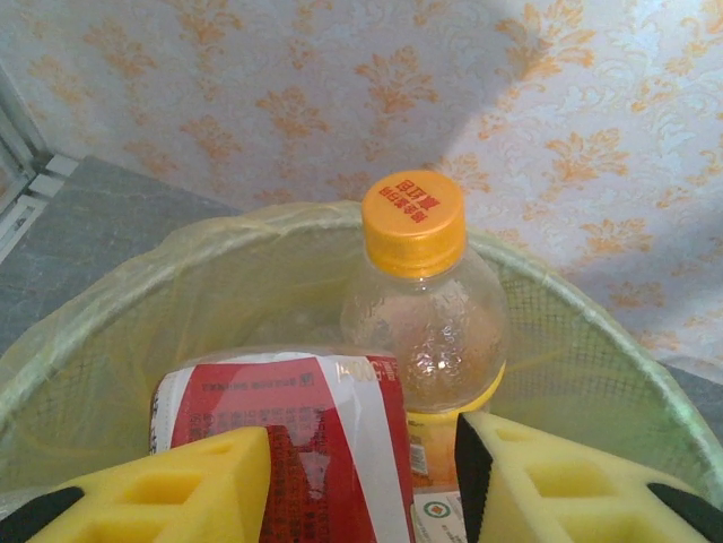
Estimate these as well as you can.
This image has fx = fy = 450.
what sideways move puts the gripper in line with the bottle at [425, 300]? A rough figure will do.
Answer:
I'd say 2 cm right.
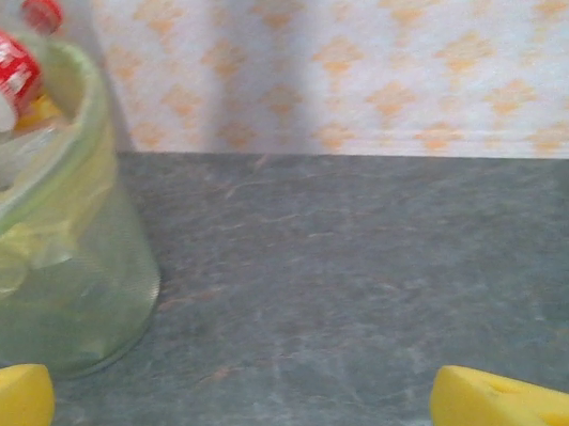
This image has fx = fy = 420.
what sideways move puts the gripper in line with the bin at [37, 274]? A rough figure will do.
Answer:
I'd say 15 cm left.
